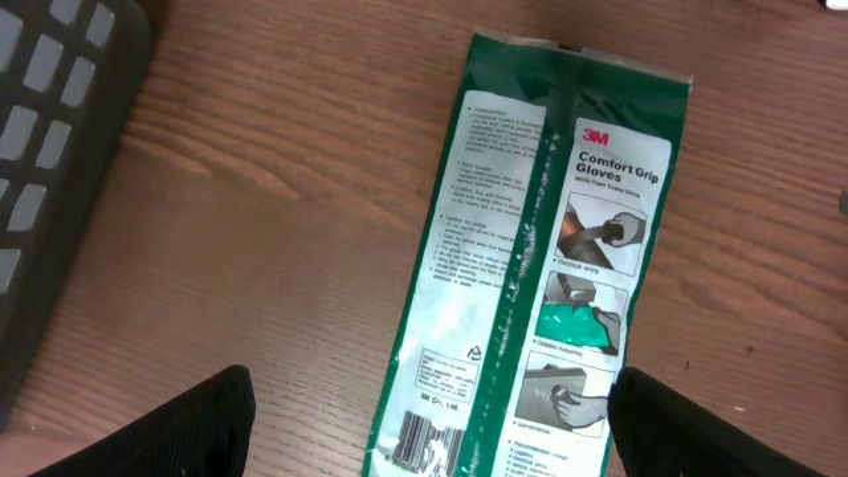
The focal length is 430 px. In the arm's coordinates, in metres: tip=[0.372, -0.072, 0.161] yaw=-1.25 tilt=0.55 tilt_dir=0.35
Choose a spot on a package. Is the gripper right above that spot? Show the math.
Package: pixel (563, 139)
Going straight down, the gripper lands at: (431, 322)
Gap right in the image: about 0.077 m
Gap up in the image: about 0.108 m
Image right, in the arm's axes = (cos(yaw), sin(yaw)) = (cos(-1.25), sin(-1.25)) = (0.315, -0.949)
Image up, in the arm's axes = (-sin(yaw), cos(yaw)) = (0.949, 0.315)
Move = gap right * image right + gap up * image up = 0.077 * (0.315, -0.949) + 0.108 * (0.949, 0.315) = (0.127, -0.039) m
Goal = tip + move = (0.372, -0.072) + (0.127, -0.039) = (0.499, -0.111) m
Length of the move = sqrt(0.127^2 + (-0.039)^2) = 0.133 m
Lined up (within 0.02 m)? 0.133 >= 0.02, so no
